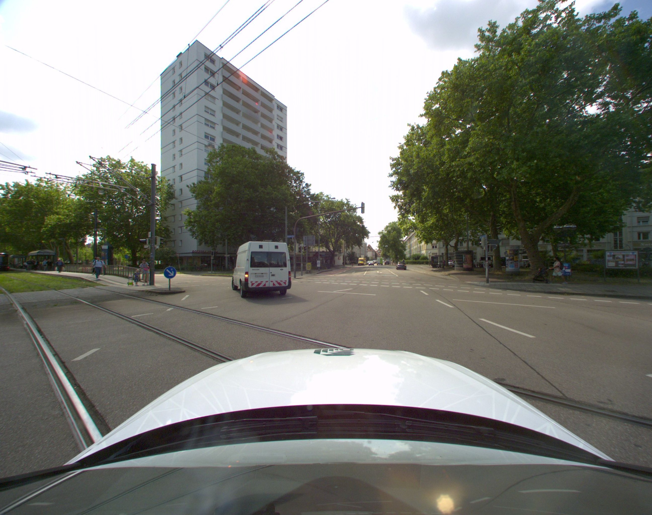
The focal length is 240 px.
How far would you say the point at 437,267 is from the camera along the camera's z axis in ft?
152

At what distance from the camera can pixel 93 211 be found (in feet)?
155

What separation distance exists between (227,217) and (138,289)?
2396cm

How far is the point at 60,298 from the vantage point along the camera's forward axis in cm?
1116

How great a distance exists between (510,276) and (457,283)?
888cm

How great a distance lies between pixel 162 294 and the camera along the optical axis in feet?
38.0

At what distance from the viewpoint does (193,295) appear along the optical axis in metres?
11.2

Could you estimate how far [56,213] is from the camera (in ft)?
154

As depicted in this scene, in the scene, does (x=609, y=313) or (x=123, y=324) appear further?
(x=609, y=313)

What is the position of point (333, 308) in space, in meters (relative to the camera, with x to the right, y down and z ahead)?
(0.10, 1.63, 7.75)

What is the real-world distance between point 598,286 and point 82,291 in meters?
28.1

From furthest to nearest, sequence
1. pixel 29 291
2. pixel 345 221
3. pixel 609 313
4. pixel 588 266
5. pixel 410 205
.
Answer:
pixel 345 221, pixel 410 205, pixel 588 266, pixel 29 291, pixel 609 313

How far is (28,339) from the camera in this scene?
201 inches

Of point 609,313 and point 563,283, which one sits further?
point 563,283

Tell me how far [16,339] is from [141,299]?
5692 mm

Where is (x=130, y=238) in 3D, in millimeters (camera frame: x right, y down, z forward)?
(-37224, -3249, 45419)

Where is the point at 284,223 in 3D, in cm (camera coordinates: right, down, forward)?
(-685, -478, 3656)

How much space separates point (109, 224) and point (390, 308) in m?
54.4

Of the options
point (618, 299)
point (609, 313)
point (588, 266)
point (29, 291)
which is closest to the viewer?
point (609, 313)

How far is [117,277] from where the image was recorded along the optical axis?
21.5m

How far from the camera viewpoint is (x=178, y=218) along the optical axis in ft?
173

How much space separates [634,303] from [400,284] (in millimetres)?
8926

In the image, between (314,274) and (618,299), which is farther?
(314,274)
